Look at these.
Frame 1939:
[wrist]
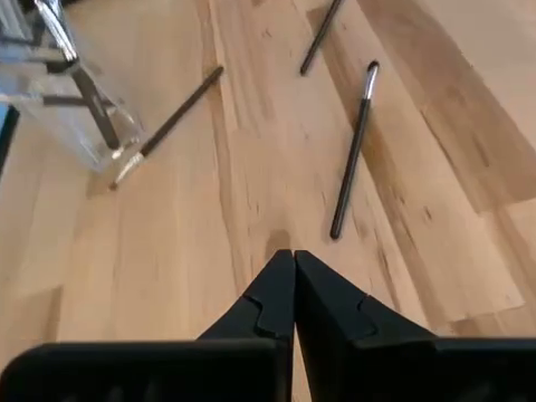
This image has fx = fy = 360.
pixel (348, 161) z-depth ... 23 cm
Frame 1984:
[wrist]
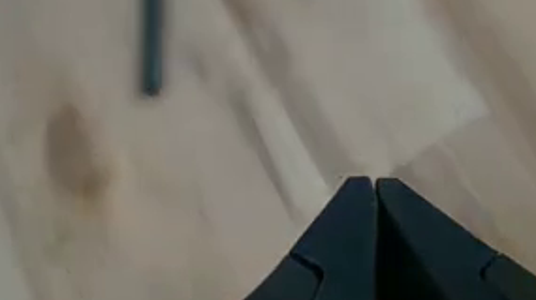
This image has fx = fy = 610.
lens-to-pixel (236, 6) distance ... 17 cm
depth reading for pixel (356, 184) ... 10 cm
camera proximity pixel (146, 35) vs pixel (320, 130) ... Pixel (320, 130)
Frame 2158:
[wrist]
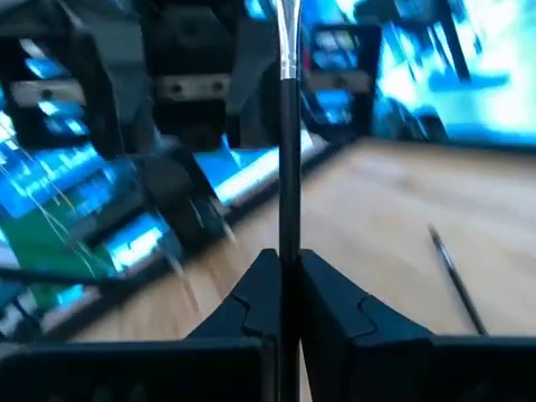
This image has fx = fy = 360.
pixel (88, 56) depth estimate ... 15 cm
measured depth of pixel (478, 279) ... 31 cm
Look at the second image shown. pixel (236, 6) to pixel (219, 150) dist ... 4 cm
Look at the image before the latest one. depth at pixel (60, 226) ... 19 cm
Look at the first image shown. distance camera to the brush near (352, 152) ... 23 cm
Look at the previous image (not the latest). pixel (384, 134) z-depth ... 15 cm
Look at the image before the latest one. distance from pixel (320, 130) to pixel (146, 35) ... 7 cm
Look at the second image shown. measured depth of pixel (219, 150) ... 17 cm
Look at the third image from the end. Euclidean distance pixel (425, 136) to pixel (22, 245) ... 31 cm
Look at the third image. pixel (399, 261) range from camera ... 38 cm
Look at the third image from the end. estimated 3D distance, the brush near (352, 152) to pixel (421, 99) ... 6 cm
